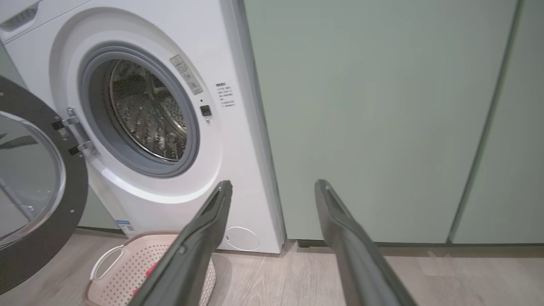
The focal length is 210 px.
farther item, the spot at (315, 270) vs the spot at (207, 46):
the spot at (315, 270)
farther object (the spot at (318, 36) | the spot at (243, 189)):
the spot at (243, 189)
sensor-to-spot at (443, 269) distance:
56 centimeters
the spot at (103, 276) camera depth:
56 centimeters
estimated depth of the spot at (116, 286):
58 centimeters
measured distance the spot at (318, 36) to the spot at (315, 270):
60 centimeters
